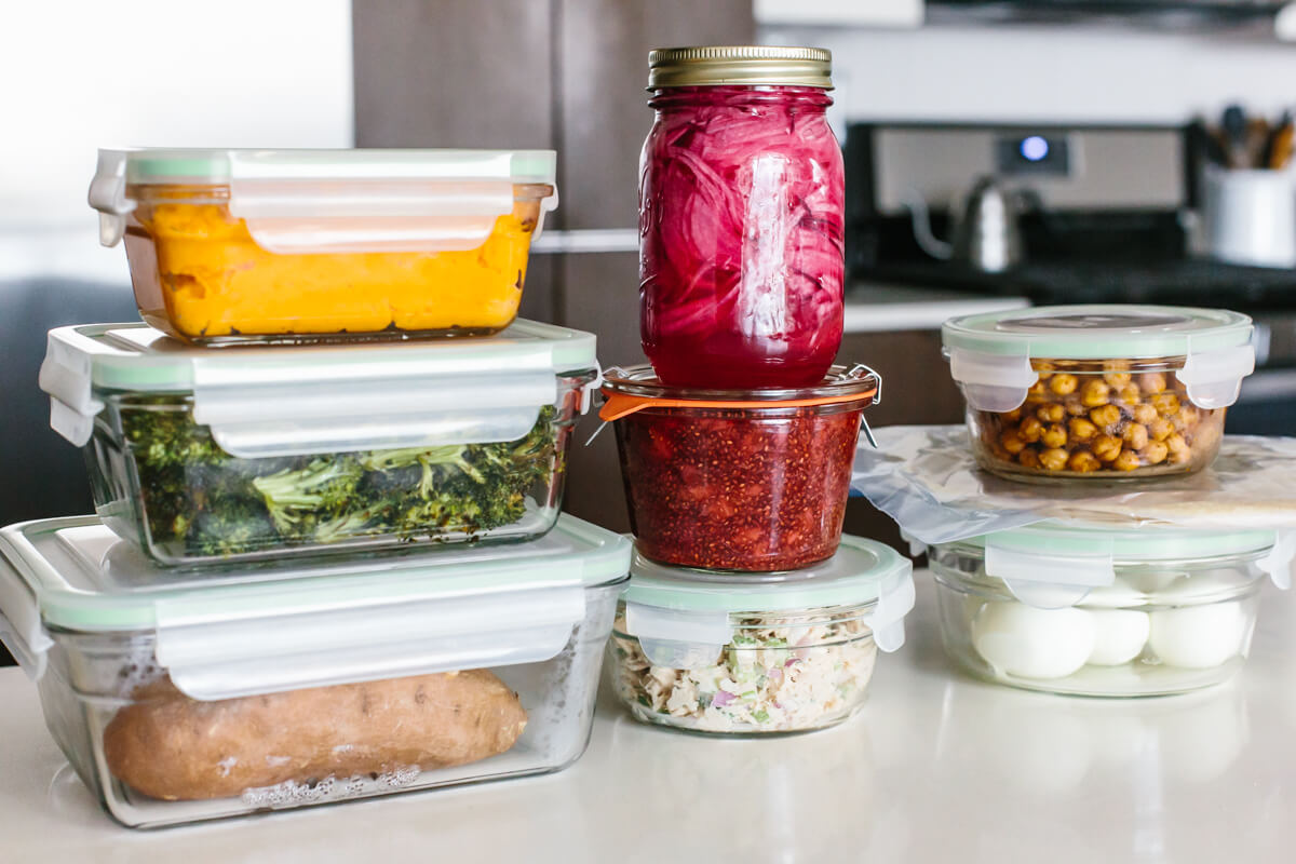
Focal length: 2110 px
the mashed squash in container at [324, 240] major axis length - 160 mm
the mint green lid at [181, 362] depth from viewpoint - 752 mm
direct distance the mint green lid at [181, 362]–the mashed squash in container at [324, 240] - 73 mm
distance camera to the glass food container with mint lid at [320, 436] - 777 mm
the mashed squash in container at [324, 240] range from camera - 786 mm
depth at the roasted broccoli in glass container at [323, 488] - 783 mm
the glass food container with mint lid at [320, 436] / the white plastic lid at [324, 387] distance - 19 mm
